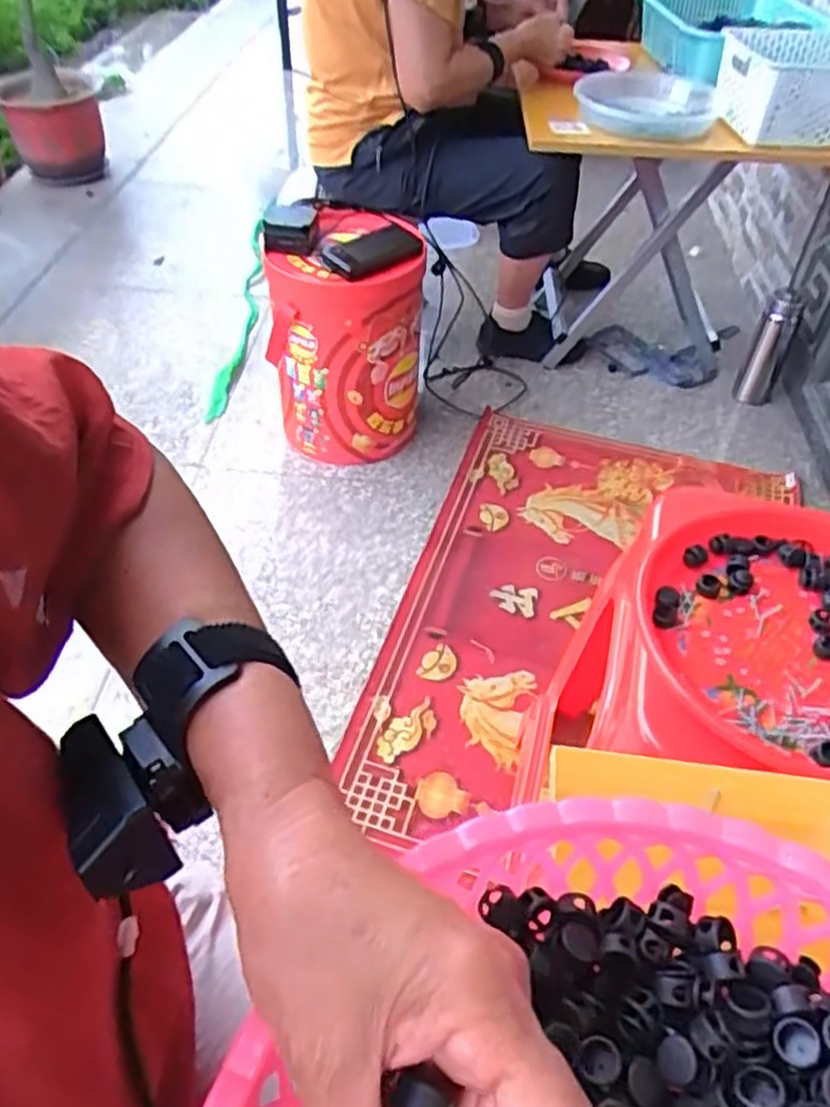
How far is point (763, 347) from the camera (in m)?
1.47
